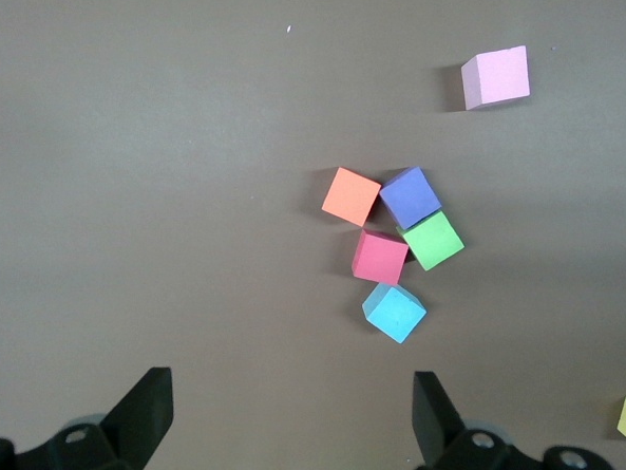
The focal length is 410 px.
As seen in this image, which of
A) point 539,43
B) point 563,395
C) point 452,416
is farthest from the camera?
point 563,395

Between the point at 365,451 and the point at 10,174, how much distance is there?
69.7cm

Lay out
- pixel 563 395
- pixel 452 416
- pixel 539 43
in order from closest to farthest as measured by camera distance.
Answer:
pixel 452 416 → pixel 539 43 → pixel 563 395

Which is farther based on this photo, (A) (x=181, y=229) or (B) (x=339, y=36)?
(A) (x=181, y=229)

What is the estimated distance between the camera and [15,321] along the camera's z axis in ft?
2.115

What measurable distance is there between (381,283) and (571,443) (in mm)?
415

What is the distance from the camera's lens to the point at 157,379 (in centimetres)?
13.8

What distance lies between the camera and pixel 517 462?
0.102 m

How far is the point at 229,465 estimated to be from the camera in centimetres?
67.5

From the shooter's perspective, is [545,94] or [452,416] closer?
[452,416]

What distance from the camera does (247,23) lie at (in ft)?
1.839

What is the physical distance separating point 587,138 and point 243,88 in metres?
0.492

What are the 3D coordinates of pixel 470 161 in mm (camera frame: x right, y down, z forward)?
(225, -106, 582)

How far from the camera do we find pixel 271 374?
645 mm

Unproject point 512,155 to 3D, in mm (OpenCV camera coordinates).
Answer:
(285, -113, 578)

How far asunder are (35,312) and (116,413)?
650 millimetres

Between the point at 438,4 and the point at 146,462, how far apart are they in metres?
0.610

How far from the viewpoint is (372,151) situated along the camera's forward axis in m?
0.584

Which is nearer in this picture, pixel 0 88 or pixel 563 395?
pixel 0 88

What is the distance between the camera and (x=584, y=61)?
1.818 ft

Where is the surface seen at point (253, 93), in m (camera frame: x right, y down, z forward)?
(-0.083, -0.198, 0.575)

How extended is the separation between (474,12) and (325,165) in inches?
11.32

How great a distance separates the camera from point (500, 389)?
0.637 meters
